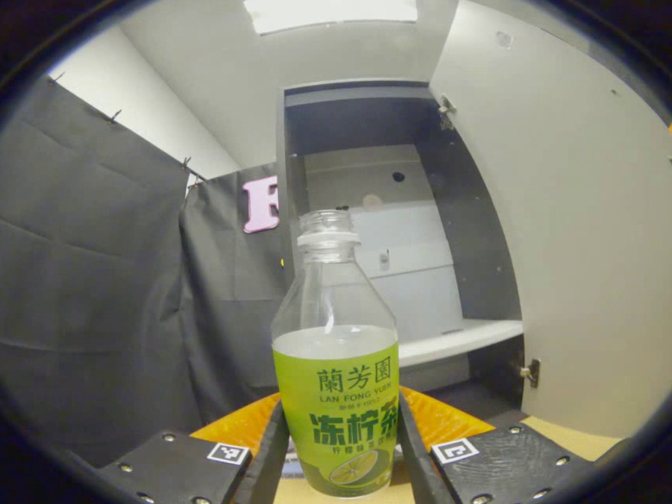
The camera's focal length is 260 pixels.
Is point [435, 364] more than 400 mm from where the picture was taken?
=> Yes.
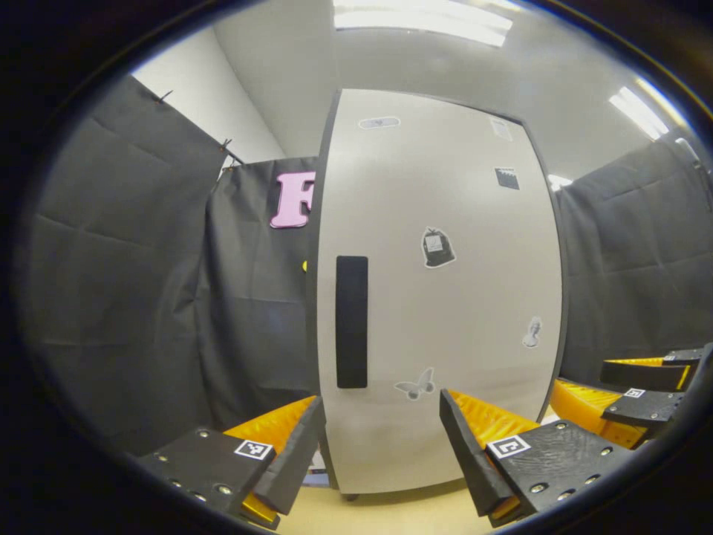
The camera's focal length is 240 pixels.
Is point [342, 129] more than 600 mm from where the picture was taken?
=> No.
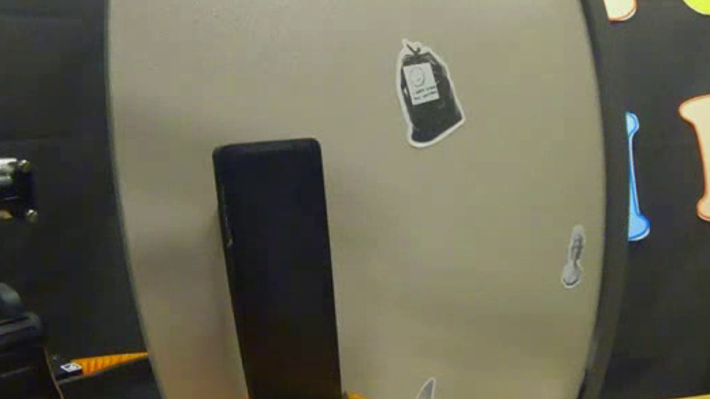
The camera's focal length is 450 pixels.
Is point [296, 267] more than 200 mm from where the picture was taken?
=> No.
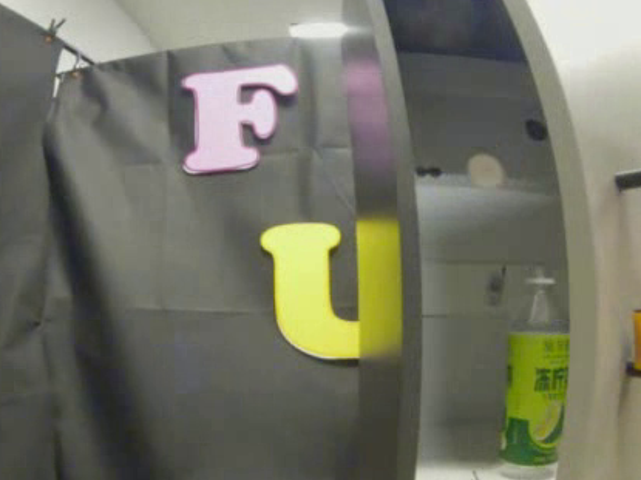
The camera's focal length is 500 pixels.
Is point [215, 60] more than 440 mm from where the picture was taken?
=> Yes.
